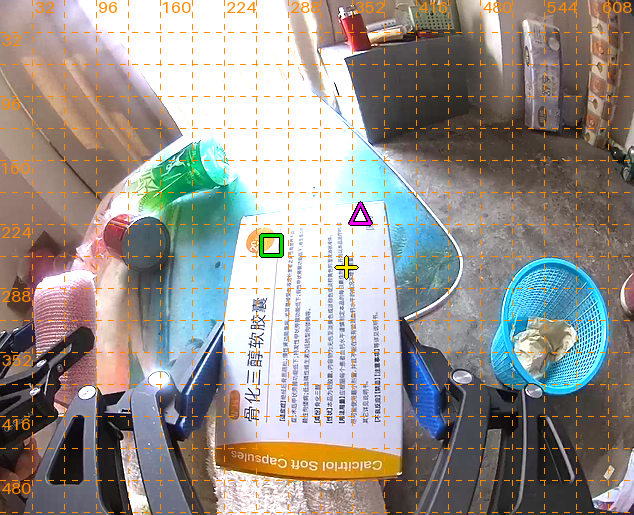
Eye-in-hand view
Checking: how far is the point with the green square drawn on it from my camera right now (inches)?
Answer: about 4.5 inches
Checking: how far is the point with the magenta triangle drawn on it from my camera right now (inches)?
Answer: about 4.5 inches
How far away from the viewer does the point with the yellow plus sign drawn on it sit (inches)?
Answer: about 4.1 inches
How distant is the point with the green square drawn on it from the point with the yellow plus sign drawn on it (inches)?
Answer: about 1.3 inches
